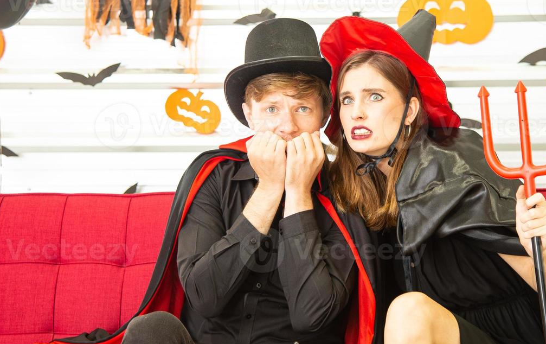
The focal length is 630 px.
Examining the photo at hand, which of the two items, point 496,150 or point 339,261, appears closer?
point 339,261

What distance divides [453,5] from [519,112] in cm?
149

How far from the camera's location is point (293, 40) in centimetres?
225

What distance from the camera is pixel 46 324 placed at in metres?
2.54

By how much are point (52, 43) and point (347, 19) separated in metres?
1.63

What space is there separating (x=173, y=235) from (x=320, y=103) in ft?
2.21

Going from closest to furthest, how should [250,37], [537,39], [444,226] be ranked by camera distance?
[444,226] → [250,37] → [537,39]

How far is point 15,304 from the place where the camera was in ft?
8.39

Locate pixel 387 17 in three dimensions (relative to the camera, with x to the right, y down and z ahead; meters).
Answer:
(0.54, -0.74, 2.96)

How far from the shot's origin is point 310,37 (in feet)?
7.55

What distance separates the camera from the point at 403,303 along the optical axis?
1779mm

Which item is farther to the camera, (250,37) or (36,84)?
(36,84)

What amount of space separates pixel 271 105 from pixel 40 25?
1.54m

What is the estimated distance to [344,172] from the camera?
2.29m

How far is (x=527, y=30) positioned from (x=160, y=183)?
1878mm

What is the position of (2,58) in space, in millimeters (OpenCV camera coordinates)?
(-1302, -551, 3156)

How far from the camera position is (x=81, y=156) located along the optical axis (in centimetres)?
313

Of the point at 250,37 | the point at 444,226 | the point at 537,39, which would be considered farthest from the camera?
the point at 537,39

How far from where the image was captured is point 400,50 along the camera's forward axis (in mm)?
2116

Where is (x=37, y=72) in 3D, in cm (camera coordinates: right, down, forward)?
(-113, -48, 313)

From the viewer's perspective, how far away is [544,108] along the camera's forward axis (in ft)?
9.34

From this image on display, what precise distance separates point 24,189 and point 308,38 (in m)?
1.67

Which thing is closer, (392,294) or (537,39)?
(392,294)
